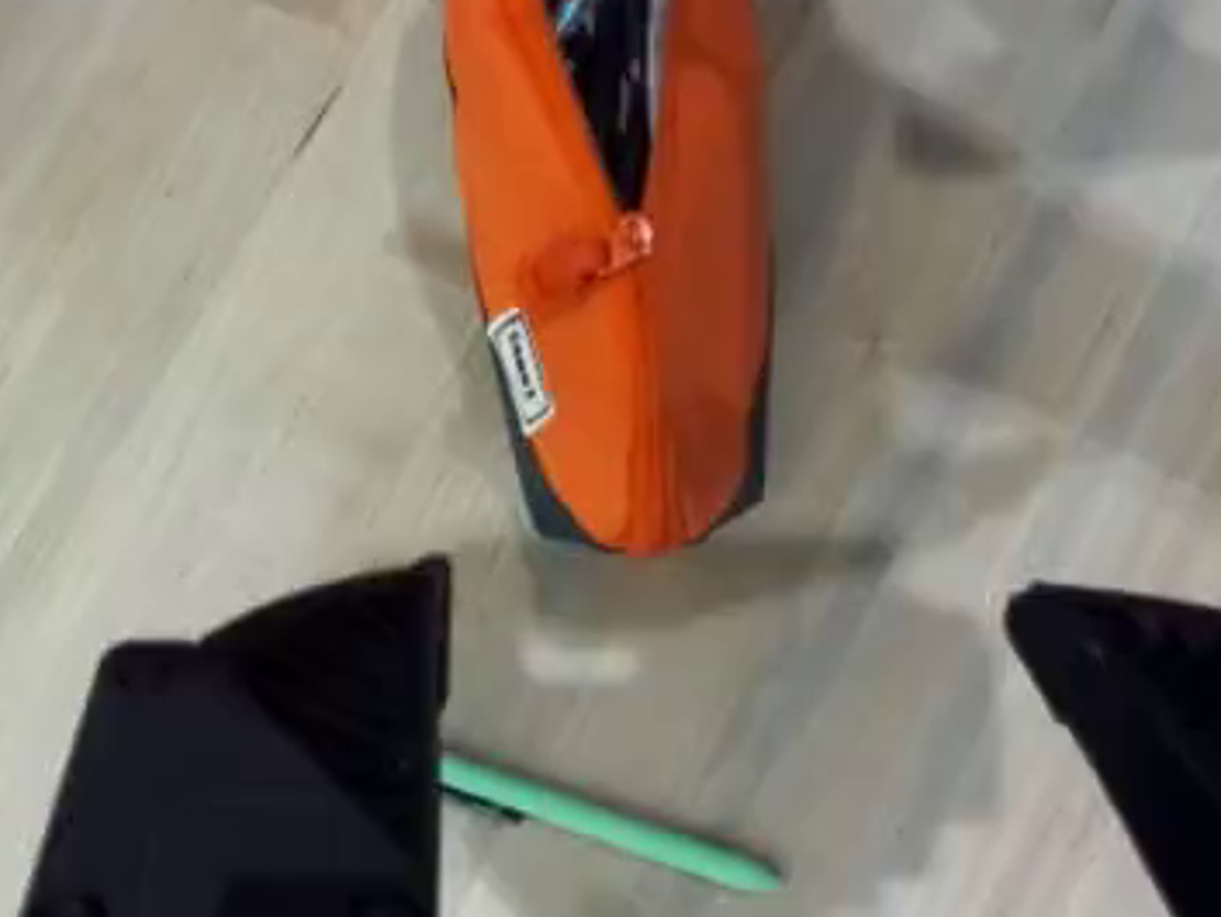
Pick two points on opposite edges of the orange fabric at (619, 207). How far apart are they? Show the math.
Physical size ≈ 8.9 cm
Edges: (468, 211), (762, 204)
Size in pixels = sqrt((762 - 468)^2 + (211 - 204)^2) = 294 px
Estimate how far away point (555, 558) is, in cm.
42.9
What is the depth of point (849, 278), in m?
0.43
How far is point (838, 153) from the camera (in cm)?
44.0
